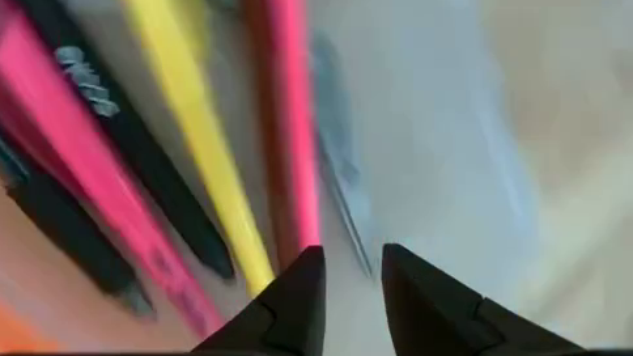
(1) Of the two, point (x=569, y=134) and the black pen at (x=114, y=115), which is closest to the camera? Reply in plain English.
Solution: Looks like the black pen at (x=114, y=115).
(2) Is the distance from the camera to the red pen at (x=285, y=101) greater than the distance to the pink pen at (x=49, y=115)?
Solution: yes
(3) Which one is more distant from the lens: point (x=488, y=278) or point (x=145, y=130)? Reply in plain English.
Solution: I think point (x=488, y=278).
(4) Estimate the distance from the camera to point (x=606, y=159). Answer in inches. No need to be exact. Reply in plain English.
Solution: Looks like 9 inches.
(5) camera distance: point (x=88, y=144) less than point (x=526, y=245)?
Solution: yes
(6) What's the z-distance of point (x=54, y=88) from the camera? Answer in inches. No need to be exact. Reply in plain English.
Solution: Approximately 4 inches.
